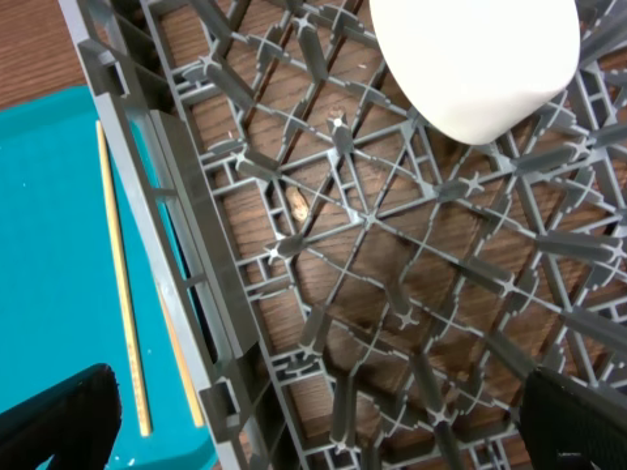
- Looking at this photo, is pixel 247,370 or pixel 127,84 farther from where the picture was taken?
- pixel 247,370
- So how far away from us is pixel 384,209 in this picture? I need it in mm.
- 286 mm
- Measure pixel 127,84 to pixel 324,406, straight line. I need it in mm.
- 241 mm
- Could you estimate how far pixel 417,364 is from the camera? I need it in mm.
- 270 mm
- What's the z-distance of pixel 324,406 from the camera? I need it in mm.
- 300 mm
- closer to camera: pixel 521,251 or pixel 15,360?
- pixel 521,251
